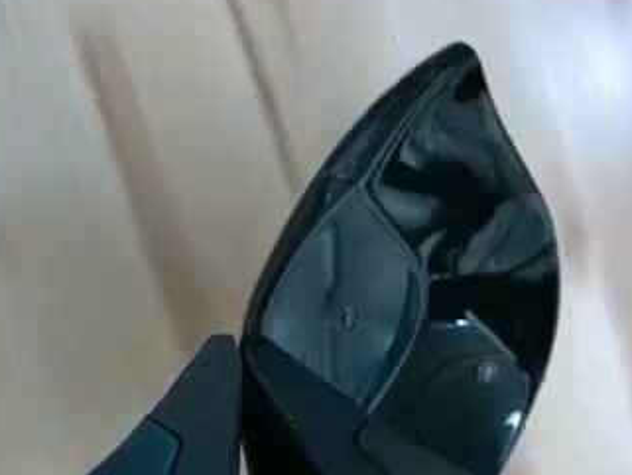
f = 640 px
> How far is the surface at (329, 36) from where the picture was taken?
Approx. 18.7 cm
> Depth reading at the surface at (512, 369)?
Approx. 14.4 cm
> Which is nearer to the camera, would you say: the surface at (241, 393) or the surface at (367, 332)?
The surface at (241, 393)
> I need to know: is the surface at (384, 320) over 16 cm from the camera?
No
> how far the surface at (329, 36) from the surface at (512, 369)
Approx. 10.2 cm
